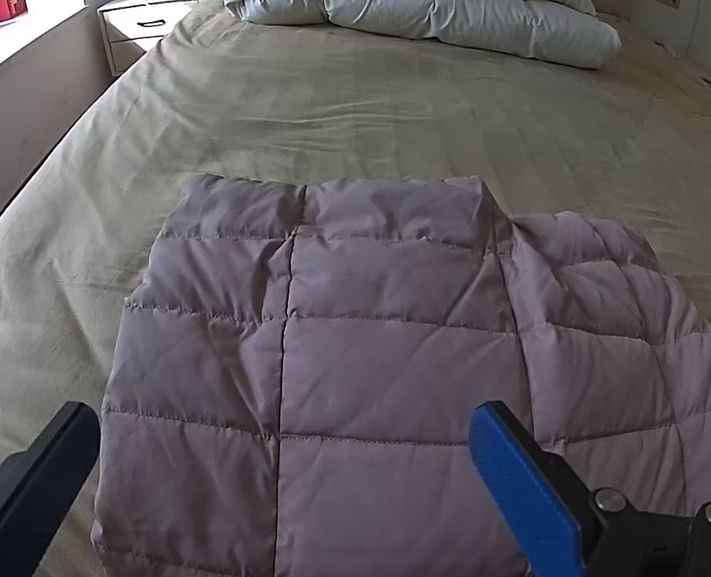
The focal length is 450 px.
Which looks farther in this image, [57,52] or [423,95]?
[57,52]

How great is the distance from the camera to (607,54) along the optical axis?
86.9cm

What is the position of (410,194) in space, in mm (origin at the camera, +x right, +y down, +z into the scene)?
(45, -73, 346)

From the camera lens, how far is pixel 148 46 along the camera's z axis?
59.11 inches

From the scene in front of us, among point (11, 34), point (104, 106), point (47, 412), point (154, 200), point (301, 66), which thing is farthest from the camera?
point (11, 34)

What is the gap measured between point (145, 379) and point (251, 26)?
95.4 cm

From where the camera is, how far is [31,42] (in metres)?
1.056

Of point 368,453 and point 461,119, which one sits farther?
point 461,119

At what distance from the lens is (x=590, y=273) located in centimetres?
33.1

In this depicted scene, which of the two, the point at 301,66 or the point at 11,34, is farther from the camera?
the point at 11,34

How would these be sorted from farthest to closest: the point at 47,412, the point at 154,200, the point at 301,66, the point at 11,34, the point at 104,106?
the point at 11,34, the point at 301,66, the point at 104,106, the point at 154,200, the point at 47,412

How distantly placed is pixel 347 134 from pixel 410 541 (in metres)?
0.520

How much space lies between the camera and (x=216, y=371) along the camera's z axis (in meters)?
0.247

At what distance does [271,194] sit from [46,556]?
32.6cm

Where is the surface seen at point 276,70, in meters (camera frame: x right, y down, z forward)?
(-0.130, -0.388, 0.724)

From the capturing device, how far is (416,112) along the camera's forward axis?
26.00 inches

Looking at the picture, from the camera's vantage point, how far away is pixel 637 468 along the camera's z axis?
0.229m

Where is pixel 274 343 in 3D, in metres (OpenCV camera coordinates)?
(-0.048, 0.033, 0.264)

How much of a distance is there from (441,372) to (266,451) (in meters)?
0.105

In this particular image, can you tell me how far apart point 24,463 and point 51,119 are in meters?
1.695

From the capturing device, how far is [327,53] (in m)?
0.799

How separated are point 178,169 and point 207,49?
0.454 meters

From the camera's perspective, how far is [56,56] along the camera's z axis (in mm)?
1209
